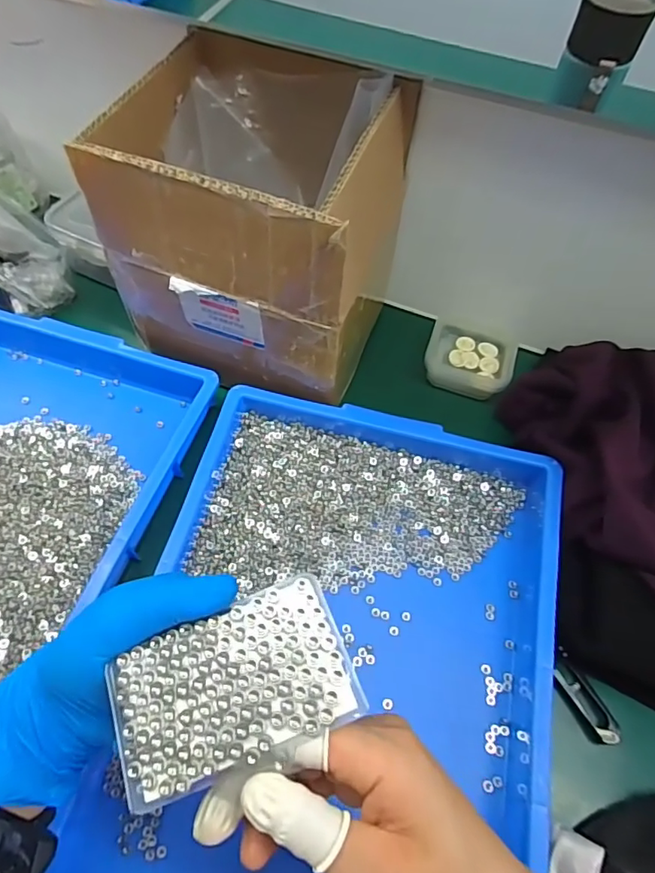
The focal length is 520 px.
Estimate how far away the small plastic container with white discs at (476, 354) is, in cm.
52.8
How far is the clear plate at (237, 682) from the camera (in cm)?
21.2
